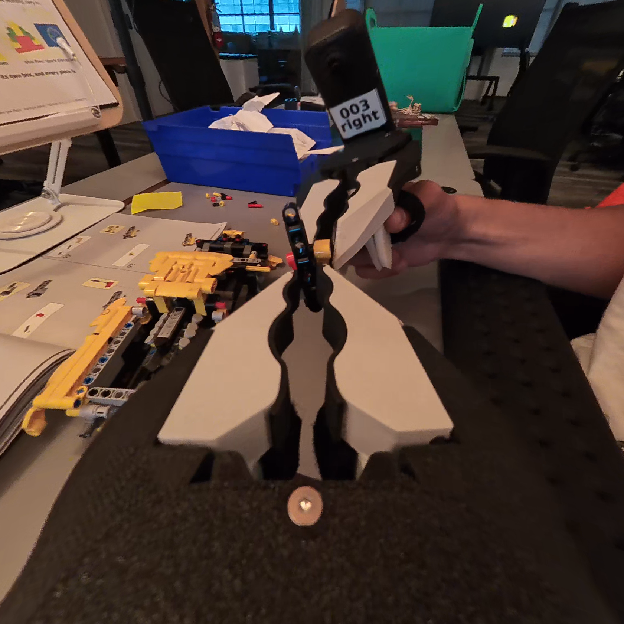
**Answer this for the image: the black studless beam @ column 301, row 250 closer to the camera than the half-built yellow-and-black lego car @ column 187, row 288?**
yes

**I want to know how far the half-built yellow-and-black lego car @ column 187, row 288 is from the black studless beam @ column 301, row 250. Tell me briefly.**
Just about 13 centimeters.

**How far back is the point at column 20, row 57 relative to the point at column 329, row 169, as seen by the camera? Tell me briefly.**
Around 10 centimeters deeper.

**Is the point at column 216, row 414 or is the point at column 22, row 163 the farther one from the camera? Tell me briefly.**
Probably the point at column 22, row 163.

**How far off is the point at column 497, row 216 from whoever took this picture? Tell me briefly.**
Around 27 centimeters.

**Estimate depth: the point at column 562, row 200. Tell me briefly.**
218 centimeters from the camera.

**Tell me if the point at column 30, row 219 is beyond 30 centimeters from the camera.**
yes

